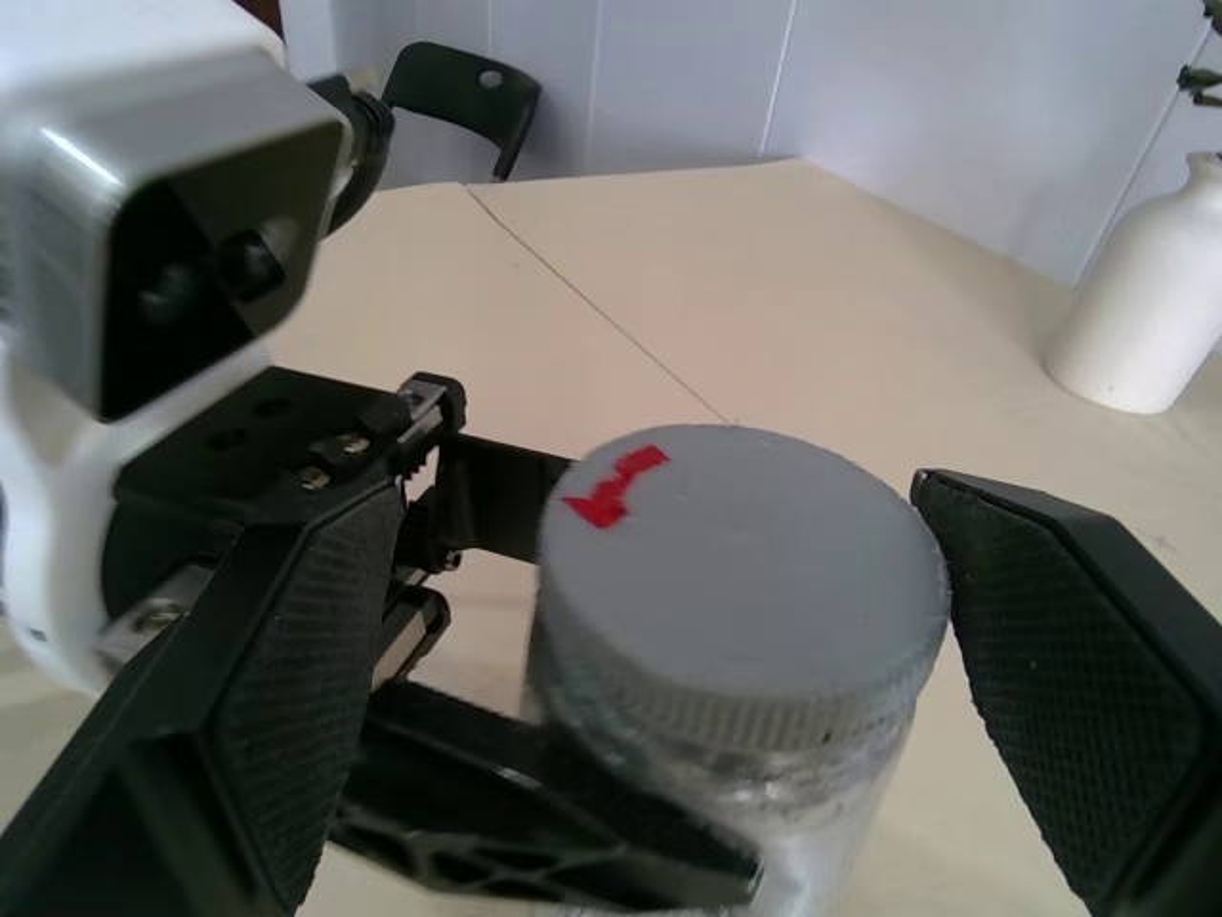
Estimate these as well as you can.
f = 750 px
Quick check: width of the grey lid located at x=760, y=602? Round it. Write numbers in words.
Five centimetres.
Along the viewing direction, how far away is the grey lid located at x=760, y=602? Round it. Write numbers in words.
Eight centimetres.
